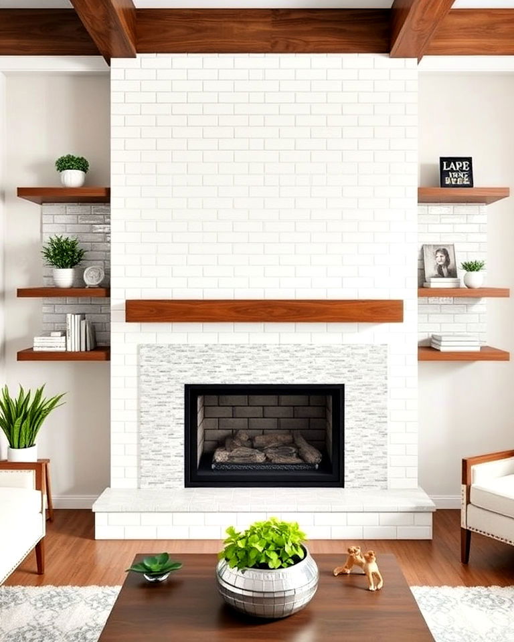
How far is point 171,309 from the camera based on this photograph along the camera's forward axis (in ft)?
13.5

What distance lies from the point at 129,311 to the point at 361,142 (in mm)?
1719

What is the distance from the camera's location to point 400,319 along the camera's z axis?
4.10 m

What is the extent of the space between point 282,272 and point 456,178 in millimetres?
1281

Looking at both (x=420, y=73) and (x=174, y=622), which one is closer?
(x=174, y=622)

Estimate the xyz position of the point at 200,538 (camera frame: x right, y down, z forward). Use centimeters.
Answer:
(-32, 123, 394)

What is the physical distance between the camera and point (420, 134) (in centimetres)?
456

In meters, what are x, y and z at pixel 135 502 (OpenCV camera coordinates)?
(-0.70, 1.05, 4.00)

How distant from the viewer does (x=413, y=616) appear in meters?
2.27

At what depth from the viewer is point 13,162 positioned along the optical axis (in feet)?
14.8

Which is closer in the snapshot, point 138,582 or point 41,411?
point 138,582

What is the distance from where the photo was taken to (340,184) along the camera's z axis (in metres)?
4.19

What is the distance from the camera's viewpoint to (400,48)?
400 cm

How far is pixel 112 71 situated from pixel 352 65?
4.73 feet

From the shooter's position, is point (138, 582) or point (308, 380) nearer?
point (138, 582)

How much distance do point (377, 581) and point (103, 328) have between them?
2683 mm

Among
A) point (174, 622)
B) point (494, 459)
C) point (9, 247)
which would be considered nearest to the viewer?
point (174, 622)

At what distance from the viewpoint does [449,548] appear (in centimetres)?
389

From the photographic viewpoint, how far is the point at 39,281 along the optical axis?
454 centimetres

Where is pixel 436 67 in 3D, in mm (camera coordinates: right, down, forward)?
(1113, -1579, 4320)

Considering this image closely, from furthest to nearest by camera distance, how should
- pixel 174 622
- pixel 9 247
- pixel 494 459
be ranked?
pixel 9 247 → pixel 494 459 → pixel 174 622

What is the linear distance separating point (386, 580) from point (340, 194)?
239cm

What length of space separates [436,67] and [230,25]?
130cm
